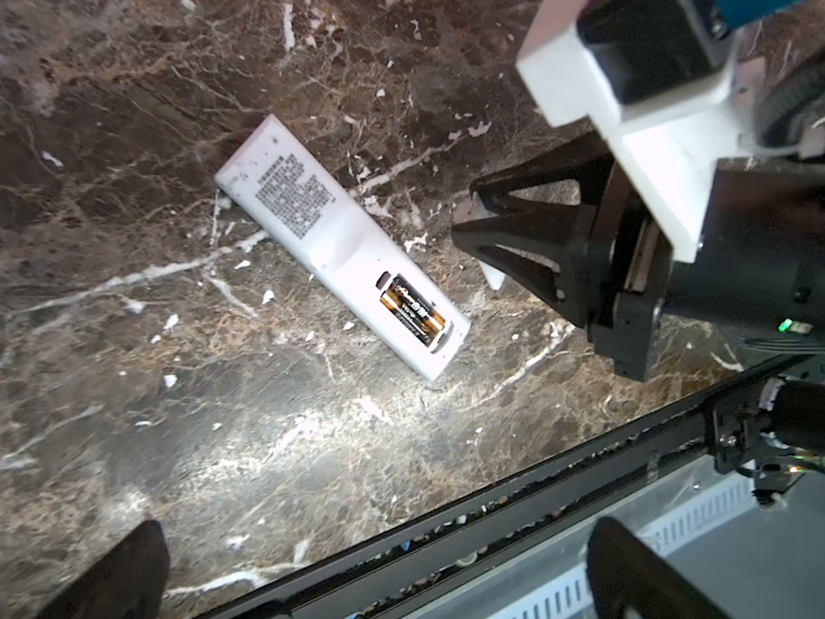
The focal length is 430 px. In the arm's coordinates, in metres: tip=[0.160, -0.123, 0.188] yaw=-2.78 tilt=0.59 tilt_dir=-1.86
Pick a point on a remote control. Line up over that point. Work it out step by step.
Remote control: at (304, 210)
Where the gripper would land: (256, 383)
Error right in the picture ≈ 0.024 m
Error up in the picture ≈ 0.096 m
Picture right, in the arm's axes = (cos(yaw), sin(yaw)) = (cos(-2.78), sin(-2.78)) = (-0.935, -0.354)
Picture up, in the arm's axes = (-sin(yaw), cos(yaw)) = (0.354, -0.935)
Move = error right · picture right + error up · picture up = 0.024 · (-0.935, -0.354) + 0.096 · (0.354, -0.935) = (0.012, -0.098) m
Goal = tip + move = (0.160, -0.123) + (0.012, -0.098) = (0.172, -0.221) m
Distance to move = √(0.012² + (-0.098)²) = 0.099 m
Lined up already (within 0.02 m)? 0.099 ≥ 0.02, so no
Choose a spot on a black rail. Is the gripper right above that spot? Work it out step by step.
Black rail: at (436, 563)
Where the gripper would land: (256, 383)
Error right in the picture ≈ 0.128 m
Error up in the picture ≈ -0.134 m
Picture right, in the arm's axes = (cos(yaw), sin(yaw)) = (cos(-2.78), sin(-2.78)) = (-0.935, -0.354)
Picture up, in the arm's axes = (-sin(yaw), cos(yaw)) = (0.354, -0.935)
Move = error right · picture right + error up · picture up = 0.128 · (-0.935, -0.354) + (-0.134) · (0.354, -0.935) = (-0.167, 0.080) m
Goal = tip + move = (0.160, -0.123) + (-0.167, 0.080) = (-0.007, -0.043) m
Distance to move = √((-0.167)² + 0.080²) = 0.185 m
Lined up (within 0.02 m)? 0.185 ≥ 0.02, so no
